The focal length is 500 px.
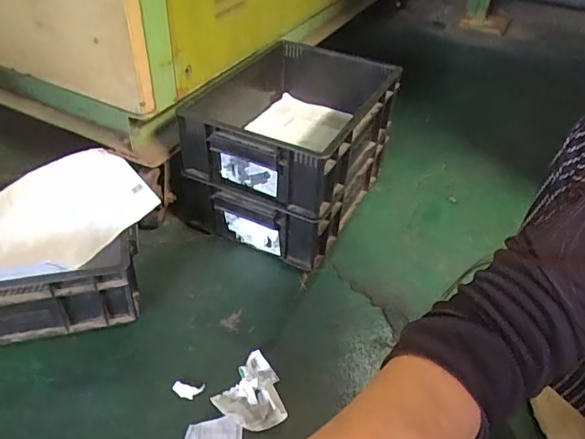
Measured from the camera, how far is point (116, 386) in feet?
2.117

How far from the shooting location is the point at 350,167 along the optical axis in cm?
80.0

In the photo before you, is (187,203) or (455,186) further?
(455,186)

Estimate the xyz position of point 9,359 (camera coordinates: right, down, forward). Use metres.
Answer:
(-0.372, 0.185, 0.656)

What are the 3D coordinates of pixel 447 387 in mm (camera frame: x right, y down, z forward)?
(79, 86, 254)

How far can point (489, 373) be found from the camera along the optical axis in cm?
26.4

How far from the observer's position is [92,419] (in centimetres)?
61.7

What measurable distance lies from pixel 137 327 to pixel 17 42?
456 millimetres

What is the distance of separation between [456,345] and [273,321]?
0.470m

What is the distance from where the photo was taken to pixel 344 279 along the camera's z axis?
0.795 meters

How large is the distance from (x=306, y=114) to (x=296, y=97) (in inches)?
2.05

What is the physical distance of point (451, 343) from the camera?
0.272 m

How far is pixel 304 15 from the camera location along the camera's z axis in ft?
3.937

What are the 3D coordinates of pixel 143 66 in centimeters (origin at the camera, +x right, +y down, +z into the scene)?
(-19.5, -19.9, 65.1)

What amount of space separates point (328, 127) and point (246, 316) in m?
0.390

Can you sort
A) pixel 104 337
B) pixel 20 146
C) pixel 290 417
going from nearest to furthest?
pixel 290 417 → pixel 104 337 → pixel 20 146

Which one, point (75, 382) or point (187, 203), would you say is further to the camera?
point (187, 203)

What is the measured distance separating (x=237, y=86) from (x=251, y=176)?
234mm

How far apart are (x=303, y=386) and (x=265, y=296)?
0.160 meters

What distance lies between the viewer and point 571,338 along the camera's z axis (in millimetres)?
296

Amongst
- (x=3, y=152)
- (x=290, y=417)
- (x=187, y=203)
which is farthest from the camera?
(x=3, y=152)

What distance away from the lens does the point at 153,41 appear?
63.6cm
